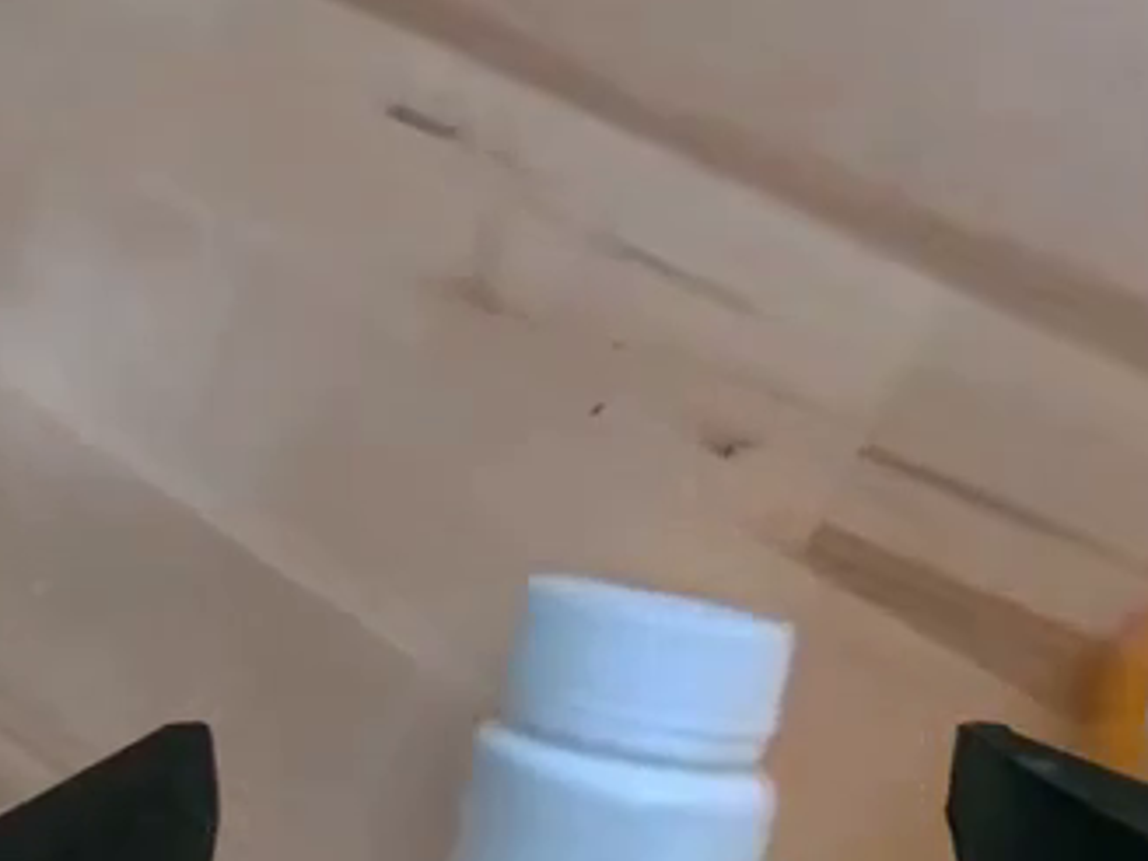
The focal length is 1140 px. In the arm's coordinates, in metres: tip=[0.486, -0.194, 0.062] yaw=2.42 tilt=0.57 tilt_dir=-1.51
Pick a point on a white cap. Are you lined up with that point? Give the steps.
White cap: at (649, 670)
Where the gripper would land: (676, 737)
Gap right in the picture ≈ -0.003 m
Gap up in the picture ≈ 0.008 m
Picture right, in the arm's axes = (cos(yaw), sin(yaw)) = (cos(2.42), sin(2.42)) = (-0.751, 0.661)
Picture up, in the arm's axes = (-sin(yaw), cos(yaw)) = (-0.661, -0.751)
Move = gap right × picture right + gap up × picture up = -0.003 × (-0.751, 0.661) + 0.008 × (-0.661, -0.751) = (-0.003, -0.008) m
New position = tip + move = (0.486, -0.194) + (-0.003, -0.008) = (0.483, -0.202) m
Distance to move = √((-0.003)² + (-0.008)²) = 0.009 m
Lined up (within 0.02 m)? 0.009 < 0.02, so yes
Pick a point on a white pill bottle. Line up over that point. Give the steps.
White pill bottle: at (617, 796)
Where the gripper would land: (676, 737)
Gap right in the picture ≈ -0.007 m
Gap up in the picture ≈ -0.007 m
Picture right, in the arm's axes = (cos(yaw), sin(yaw)) = (cos(2.42), sin(2.42)) = (-0.751, 0.661)
Picture up, in the arm's axes = (-sin(yaw), cos(yaw)) = (-0.661, -0.751)
Move = gap right × picture right + gap up × picture up = -0.007 × (-0.751, 0.661) + (-0.007) × (-0.661, -0.751) = (0.010, 0.001) m
New position = tip + move = (0.486, -0.194) + (0.010, 0.001) = (0.496, -0.193) m
Distance to move = √(0.010² + 0.001²) = 0.010 m
Lined up already (within 0.02 m)? 0.010 < 0.02, so yes
